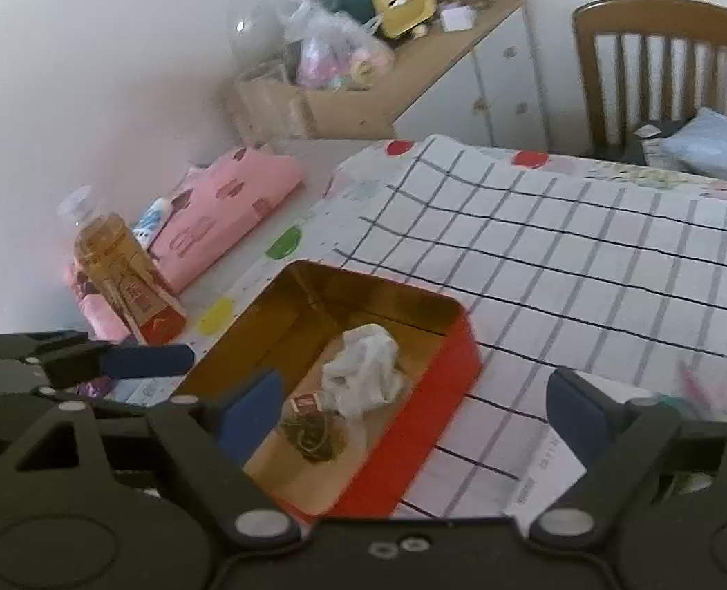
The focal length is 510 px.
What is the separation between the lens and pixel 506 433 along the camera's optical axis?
1.124ft

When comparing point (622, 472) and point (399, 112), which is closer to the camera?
point (622, 472)

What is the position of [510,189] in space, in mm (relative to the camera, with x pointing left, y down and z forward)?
(-156, -112, 526)

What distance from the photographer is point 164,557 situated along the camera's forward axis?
5.1cm

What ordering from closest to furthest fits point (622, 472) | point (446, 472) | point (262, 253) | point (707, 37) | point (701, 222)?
1. point (622, 472)
2. point (446, 472)
3. point (701, 222)
4. point (262, 253)
5. point (707, 37)

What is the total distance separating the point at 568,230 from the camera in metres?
0.455

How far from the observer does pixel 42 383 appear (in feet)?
0.627

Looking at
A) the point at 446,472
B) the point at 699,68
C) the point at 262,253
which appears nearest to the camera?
the point at 446,472

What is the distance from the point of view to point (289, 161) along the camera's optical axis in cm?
66.4

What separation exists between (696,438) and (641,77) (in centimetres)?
111.1

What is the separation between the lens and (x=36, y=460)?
7.3cm

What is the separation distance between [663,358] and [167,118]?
31.72 inches

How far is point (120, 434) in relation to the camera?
0.273 feet

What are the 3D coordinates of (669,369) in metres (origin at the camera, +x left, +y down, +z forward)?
(-0.220, 0.059, 0.324)

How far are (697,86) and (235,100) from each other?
922mm

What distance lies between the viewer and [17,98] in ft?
1.926

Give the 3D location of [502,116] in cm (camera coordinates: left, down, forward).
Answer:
(-28.1, -36.6, 98.5)

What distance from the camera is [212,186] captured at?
0.760m

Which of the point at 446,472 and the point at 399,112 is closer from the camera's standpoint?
the point at 446,472

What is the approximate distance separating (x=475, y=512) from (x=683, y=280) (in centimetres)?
25.4

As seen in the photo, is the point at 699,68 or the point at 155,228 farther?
the point at 699,68

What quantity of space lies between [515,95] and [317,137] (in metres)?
0.505

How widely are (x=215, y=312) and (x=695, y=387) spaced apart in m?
0.465
